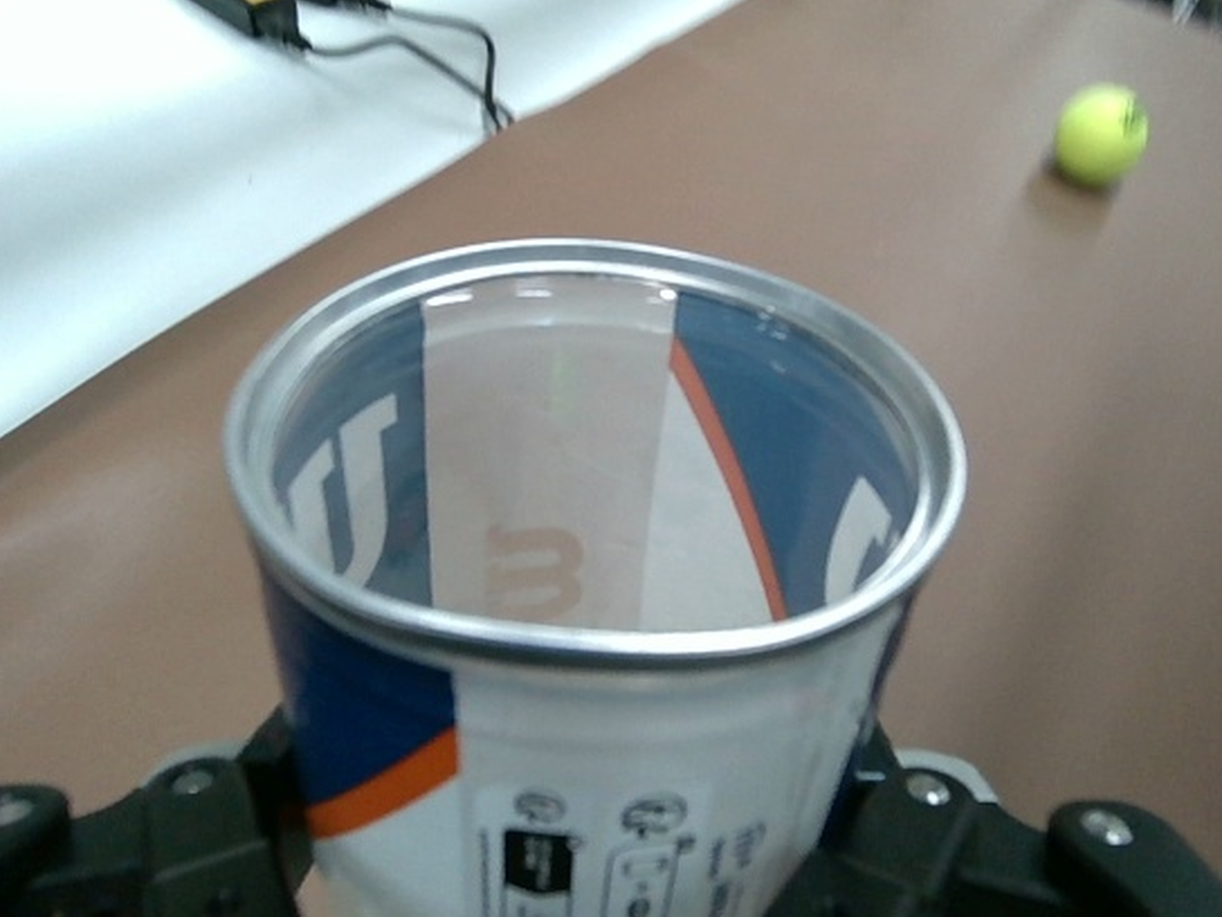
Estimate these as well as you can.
What width must the gripper clear to close on the tennis ball? Use a full sentence. The tennis ball is approximately 6.5 centimetres in width.
what is distance of the tennis ball to the camera
Use a full sentence. Measured from the camera, the tennis ball is 66.3 centimetres away.
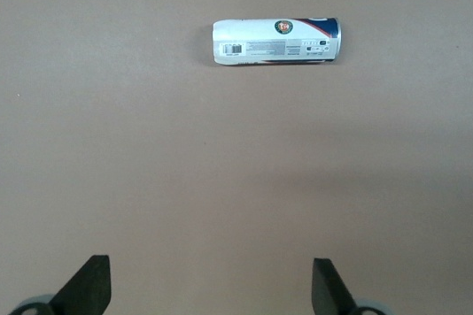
What width must the gripper clear to close on the can? Use a full sentence. The can is approximately 7.2 centimetres in width.
what is distance of the can to the camera
Use a full sentence. Measured from the camera, the can is 56.5 centimetres away.
